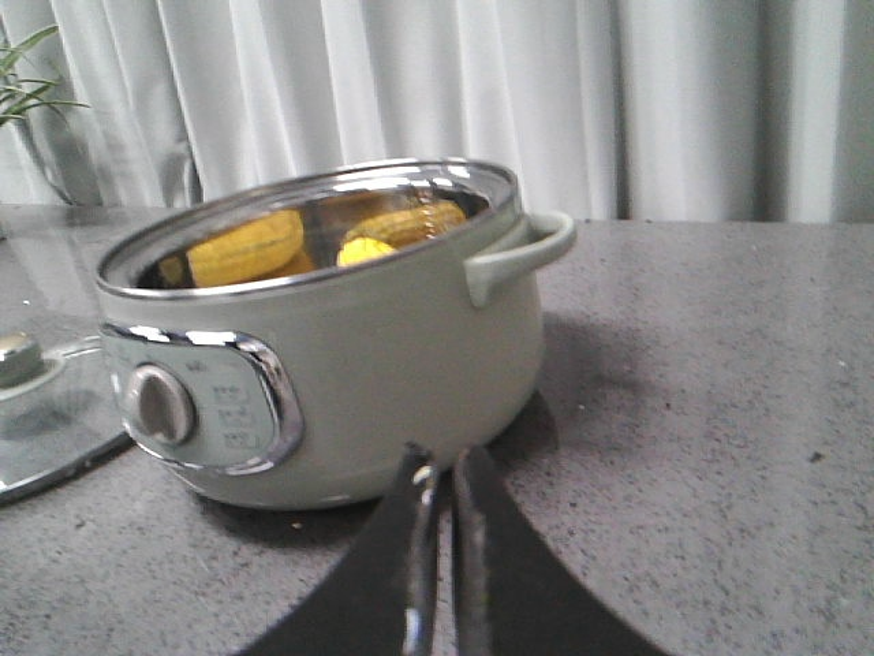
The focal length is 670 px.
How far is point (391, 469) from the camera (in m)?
0.323
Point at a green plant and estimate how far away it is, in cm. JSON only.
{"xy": [27, 82], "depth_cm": 120.3}
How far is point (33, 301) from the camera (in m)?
0.772
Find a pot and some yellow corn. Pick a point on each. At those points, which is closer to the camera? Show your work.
Pot: pixel (343, 330), depth: about 29.1 cm
Yellow corn: pixel (247, 246), depth: about 46.1 cm
Compare the depths: 29.1 < 46.1
Closer to the camera: pot
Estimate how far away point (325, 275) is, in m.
0.282
